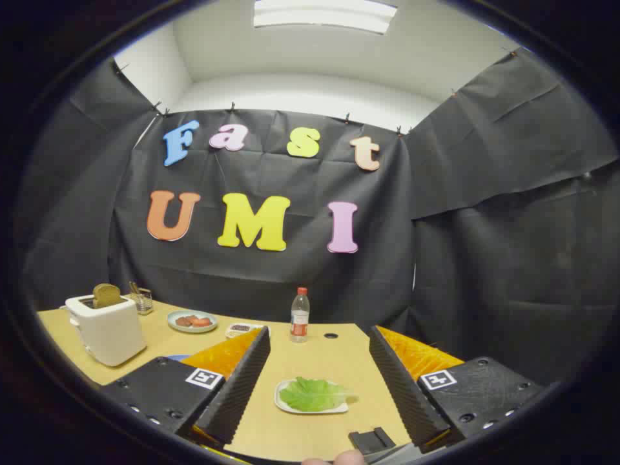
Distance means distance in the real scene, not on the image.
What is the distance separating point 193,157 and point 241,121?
0.41 m

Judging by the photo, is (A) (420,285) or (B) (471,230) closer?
(B) (471,230)

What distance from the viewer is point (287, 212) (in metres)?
1.08

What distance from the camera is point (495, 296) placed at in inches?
19.10

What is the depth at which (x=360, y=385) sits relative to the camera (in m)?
0.34

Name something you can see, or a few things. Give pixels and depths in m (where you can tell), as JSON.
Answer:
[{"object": "leafy greens", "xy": [314, 394]}, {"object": "bottle", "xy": [300, 316], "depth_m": 0.641}, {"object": "toaster", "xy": [108, 327]}, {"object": "table", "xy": [335, 352], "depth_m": 0.538}, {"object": "white tray", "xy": [281, 403]}]

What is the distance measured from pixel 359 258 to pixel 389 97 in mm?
1611

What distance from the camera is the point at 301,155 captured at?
3.712 feet

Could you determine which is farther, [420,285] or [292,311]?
[420,285]

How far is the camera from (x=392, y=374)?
0.08 meters

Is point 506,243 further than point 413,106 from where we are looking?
No

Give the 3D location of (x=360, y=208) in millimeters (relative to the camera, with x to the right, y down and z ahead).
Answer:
(275, -149, 1109)

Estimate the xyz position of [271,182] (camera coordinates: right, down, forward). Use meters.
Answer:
(-0.212, -0.311, 1.091)

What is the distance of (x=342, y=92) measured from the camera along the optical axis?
131.7 cm

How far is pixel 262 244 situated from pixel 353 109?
1272 mm

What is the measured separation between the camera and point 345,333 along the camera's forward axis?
705 mm

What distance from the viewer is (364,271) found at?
107.8 cm

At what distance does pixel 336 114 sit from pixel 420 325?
5.281ft
